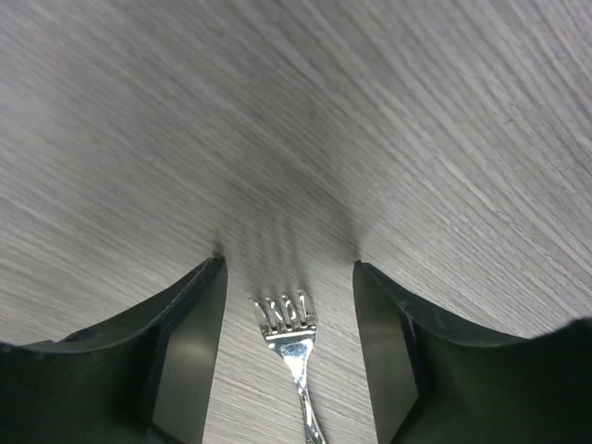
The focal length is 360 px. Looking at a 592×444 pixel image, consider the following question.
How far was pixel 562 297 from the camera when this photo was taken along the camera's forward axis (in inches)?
6.99

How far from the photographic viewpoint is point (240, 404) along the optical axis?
199mm

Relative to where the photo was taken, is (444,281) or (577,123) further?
(444,281)

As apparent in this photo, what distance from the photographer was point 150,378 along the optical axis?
3.09 inches

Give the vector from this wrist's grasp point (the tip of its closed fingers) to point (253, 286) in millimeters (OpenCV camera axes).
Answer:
(-15, 9, 10)

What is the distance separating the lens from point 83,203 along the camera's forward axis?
0.134 meters

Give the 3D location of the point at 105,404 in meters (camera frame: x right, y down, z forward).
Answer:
(-0.032, 0.031, 0.061)

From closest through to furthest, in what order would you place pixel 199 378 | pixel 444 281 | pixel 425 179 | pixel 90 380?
pixel 90 380 < pixel 199 378 < pixel 425 179 < pixel 444 281

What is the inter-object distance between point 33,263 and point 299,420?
16.1cm

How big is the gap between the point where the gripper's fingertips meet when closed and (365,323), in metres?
0.037

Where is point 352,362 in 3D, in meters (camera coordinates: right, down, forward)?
(0.029, 0.072, 0.189)

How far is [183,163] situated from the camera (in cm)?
12.9

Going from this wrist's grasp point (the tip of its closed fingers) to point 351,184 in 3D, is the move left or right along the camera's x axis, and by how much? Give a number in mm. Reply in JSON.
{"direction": "right", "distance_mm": 24}

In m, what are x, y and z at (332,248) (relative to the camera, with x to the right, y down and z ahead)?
(0.015, 0.010, 0.152)

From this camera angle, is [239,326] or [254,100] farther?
[239,326]

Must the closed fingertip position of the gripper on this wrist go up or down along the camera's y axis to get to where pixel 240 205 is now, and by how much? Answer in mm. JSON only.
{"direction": "up", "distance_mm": 25}

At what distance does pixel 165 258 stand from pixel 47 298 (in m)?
0.056

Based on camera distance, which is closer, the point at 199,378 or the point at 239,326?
the point at 199,378

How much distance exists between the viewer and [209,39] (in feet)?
0.362

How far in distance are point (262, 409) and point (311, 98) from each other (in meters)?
0.169

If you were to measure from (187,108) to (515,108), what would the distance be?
115mm

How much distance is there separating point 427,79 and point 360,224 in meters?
0.058

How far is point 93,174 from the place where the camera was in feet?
0.422

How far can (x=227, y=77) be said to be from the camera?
11.6 cm

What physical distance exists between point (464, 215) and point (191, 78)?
11.6 centimetres

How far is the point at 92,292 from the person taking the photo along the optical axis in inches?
6.07

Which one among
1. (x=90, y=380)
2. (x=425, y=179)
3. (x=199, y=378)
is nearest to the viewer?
(x=90, y=380)
